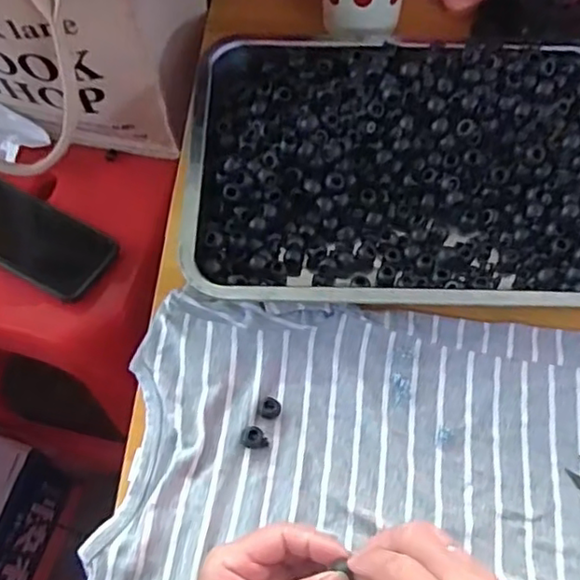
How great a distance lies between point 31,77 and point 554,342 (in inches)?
19.11

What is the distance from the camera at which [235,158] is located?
509mm

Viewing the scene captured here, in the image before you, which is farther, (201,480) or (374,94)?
(374,94)

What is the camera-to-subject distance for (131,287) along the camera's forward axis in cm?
60.3

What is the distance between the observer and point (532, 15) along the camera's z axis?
0.592 meters

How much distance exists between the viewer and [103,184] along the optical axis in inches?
26.00

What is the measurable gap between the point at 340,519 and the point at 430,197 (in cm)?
26.7

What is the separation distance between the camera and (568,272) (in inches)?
18.65

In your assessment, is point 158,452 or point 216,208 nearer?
point 158,452

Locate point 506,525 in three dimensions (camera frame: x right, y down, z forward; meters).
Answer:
(0.147, 0.160, 0.397)

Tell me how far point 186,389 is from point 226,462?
2.47 inches

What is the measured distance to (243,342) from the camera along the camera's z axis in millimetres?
468

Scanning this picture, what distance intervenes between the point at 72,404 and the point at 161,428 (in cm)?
62.8

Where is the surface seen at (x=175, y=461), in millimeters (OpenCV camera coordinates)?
(-80, 122, 423)

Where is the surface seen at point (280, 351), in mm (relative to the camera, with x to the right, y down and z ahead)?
(-7, 49, 465)

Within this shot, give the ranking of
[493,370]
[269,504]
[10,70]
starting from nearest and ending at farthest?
[269,504] → [493,370] → [10,70]

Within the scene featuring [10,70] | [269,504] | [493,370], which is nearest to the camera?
[269,504]

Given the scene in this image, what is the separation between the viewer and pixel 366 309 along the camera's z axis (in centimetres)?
47.6

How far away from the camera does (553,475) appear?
414 mm

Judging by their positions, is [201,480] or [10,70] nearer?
[201,480]

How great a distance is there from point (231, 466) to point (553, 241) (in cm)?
29.7

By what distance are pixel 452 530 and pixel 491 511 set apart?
0.100 ft

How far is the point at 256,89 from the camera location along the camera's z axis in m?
0.551
